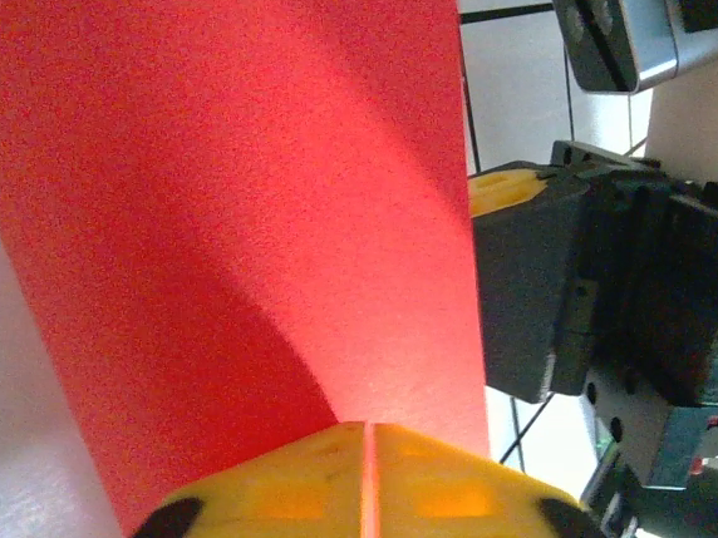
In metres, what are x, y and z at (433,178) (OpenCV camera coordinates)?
(0.014, -0.016, 0.090)

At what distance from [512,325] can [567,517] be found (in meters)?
0.070

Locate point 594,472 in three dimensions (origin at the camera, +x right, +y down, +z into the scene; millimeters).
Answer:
(168, 145, 351)

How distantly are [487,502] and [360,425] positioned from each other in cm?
2.6

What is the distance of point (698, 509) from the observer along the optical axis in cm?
34.1

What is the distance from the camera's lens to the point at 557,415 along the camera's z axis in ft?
0.955

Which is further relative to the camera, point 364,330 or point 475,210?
point 475,210

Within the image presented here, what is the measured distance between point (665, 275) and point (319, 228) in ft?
0.288

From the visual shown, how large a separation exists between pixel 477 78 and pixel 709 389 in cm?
14.4

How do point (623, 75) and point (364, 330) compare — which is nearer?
point (364, 330)

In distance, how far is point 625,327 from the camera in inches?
5.12

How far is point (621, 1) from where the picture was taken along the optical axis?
11.7 cm

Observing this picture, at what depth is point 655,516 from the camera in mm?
355

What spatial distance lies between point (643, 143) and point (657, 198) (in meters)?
0.295

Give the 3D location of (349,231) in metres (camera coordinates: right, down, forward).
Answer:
(-0.002, -0.007, 0.087)

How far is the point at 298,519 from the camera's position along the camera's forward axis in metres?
0.060

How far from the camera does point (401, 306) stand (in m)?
0.095

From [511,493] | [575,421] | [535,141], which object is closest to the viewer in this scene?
[511,493]

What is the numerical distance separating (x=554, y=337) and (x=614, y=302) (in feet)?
0.062

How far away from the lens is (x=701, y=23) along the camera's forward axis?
107 mm

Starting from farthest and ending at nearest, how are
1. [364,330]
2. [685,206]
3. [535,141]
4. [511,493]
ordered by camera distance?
[535,141]
[685,206]
[364,330]
[511,493]

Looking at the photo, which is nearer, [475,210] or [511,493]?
[511,493]

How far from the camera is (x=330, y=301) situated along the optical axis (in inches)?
3.49
